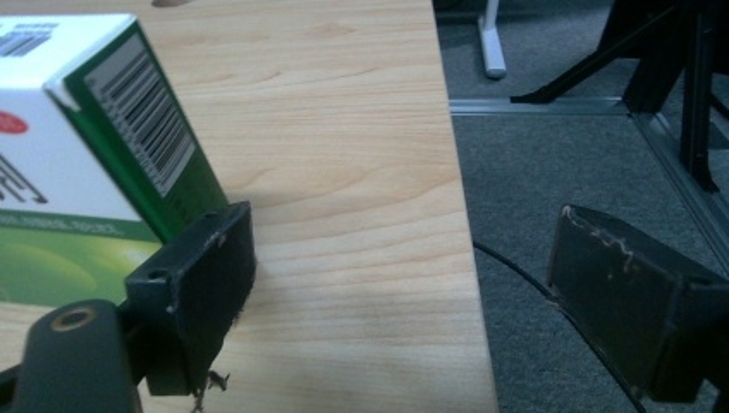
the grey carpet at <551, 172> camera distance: 41.5 in
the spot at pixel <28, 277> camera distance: 5.1 in
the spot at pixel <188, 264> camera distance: 2.6 in
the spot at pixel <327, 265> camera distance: 5.7 in
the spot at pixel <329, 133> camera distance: 7.9 in
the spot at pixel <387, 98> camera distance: 8.7 in
